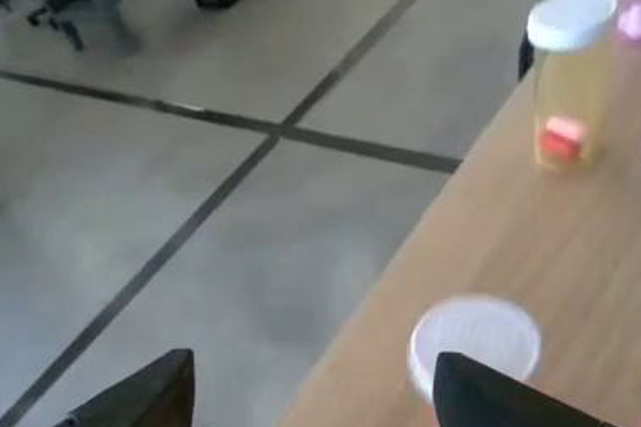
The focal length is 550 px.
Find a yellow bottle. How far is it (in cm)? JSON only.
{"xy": [569, 24], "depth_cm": 18.0}
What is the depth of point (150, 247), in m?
1.924
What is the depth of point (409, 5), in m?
2.410
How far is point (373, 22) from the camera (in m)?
2.416
